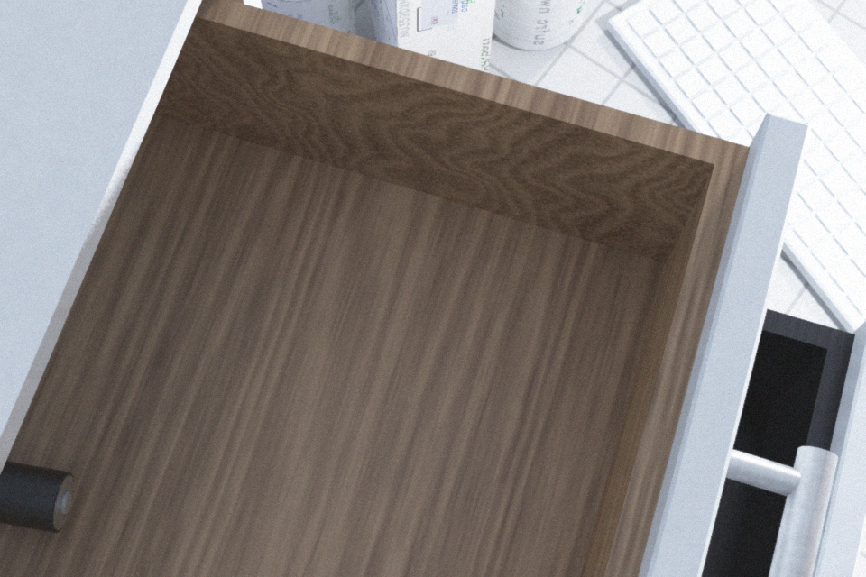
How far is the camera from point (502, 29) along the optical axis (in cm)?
96.2

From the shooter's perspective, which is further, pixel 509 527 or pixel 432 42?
pixel 432 42

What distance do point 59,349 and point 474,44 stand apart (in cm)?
48.6

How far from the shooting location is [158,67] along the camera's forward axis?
34.4cm

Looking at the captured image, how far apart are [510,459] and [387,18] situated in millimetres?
502

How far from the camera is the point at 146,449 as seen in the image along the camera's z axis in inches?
16.56

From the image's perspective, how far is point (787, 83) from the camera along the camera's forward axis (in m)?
0.953

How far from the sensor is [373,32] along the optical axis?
38.70 inches

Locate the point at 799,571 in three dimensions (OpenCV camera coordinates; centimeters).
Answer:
(9.6, 7.4, 35.8)

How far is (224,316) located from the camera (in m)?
0.435

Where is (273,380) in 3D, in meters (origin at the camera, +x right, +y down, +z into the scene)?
(-0.050, 0.029, 0.428)

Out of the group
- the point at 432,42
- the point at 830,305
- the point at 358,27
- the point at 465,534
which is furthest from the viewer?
the point at 358,27

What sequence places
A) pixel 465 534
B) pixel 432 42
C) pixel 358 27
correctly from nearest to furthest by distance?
pixel 465 534
pixel 432 42
pixel 358 27

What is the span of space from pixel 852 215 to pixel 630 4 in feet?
0.729

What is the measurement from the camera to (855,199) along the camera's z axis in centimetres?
92.5

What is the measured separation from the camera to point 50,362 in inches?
16.91

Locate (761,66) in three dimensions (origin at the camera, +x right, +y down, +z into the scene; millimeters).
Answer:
(231, -156, 958)

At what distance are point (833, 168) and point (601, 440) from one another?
1.882ft

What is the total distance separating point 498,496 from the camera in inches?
16.41

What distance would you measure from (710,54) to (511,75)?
141 mm

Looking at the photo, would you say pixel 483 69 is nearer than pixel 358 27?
Yes

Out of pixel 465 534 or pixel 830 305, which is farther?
pixel 830 305

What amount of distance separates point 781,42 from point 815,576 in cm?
61.7
